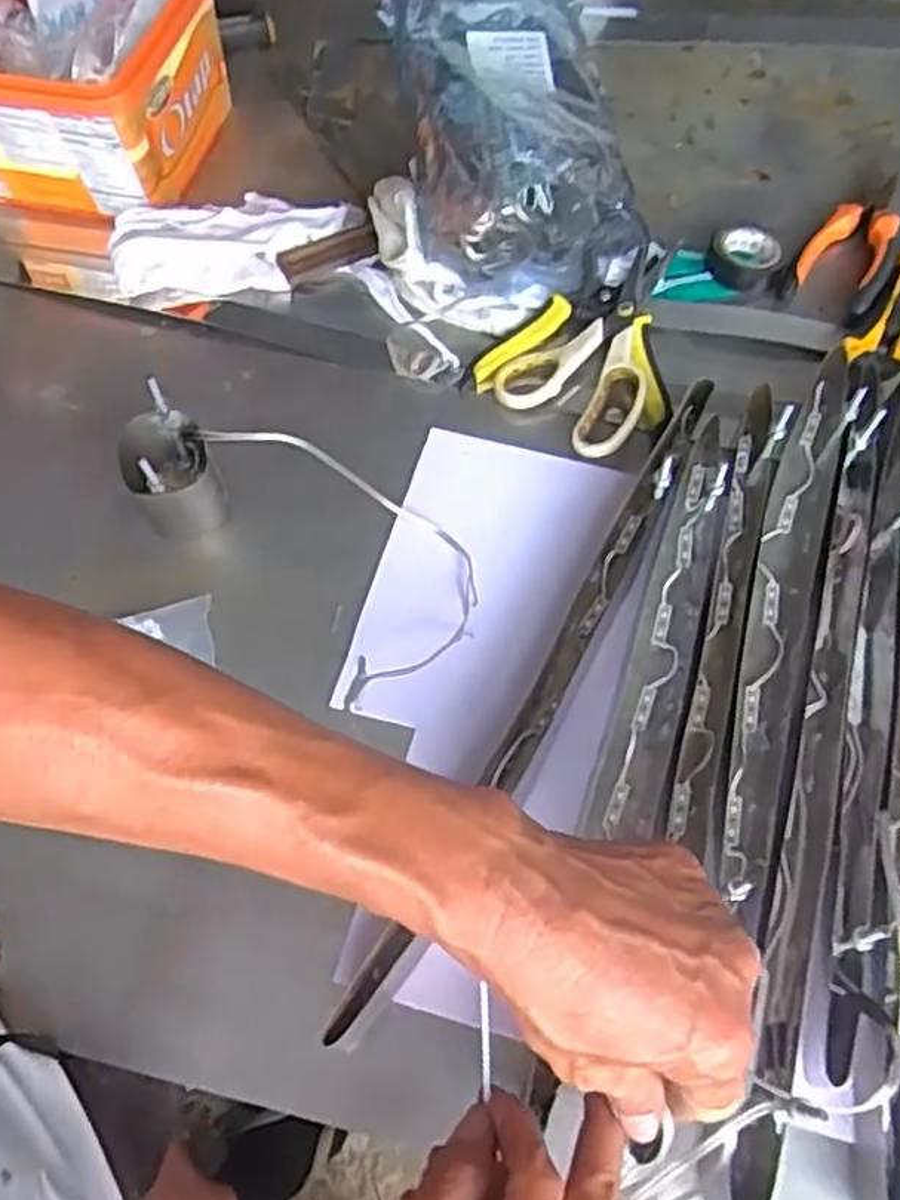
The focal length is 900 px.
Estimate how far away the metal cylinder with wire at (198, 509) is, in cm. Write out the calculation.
Opposite edges: (145, 381), (439, 659)
Physical span ≈ 23.6 cm
Span in pixels = √((439 - 145)² + (659 - 381)²) = 405 px
Distance from the camera = focal length × physical span / span in pixels = 900 × 23.6 / 405 = 52.4 cm
